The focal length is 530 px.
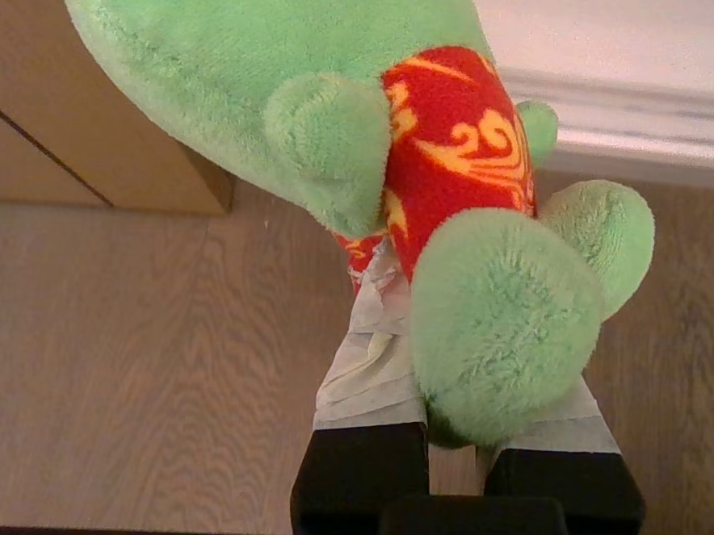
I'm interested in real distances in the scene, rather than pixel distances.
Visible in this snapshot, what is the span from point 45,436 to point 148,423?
0.399 ft

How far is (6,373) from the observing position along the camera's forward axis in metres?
0.674

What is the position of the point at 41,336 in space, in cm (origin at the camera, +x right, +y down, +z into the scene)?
(-39.5, 8.7, 68.5)

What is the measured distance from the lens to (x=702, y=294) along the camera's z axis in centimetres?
69.4

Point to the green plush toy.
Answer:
(279, 73)

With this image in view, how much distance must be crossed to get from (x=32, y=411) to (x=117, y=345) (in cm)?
12.2

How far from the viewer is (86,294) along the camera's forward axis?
69.7 centimetres

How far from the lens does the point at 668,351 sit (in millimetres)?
674

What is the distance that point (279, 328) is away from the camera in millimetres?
685

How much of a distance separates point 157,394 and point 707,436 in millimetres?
700

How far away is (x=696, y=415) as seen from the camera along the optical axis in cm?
65.0

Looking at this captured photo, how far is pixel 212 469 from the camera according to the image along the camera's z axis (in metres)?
0.642

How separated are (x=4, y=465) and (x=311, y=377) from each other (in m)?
0.375

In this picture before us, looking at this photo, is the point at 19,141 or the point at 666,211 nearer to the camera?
the point at 19,141

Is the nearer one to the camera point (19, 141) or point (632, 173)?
point (19, 141)

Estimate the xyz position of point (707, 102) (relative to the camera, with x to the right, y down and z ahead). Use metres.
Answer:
(0.486, -0.229, 0.696)

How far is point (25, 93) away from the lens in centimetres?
47.4
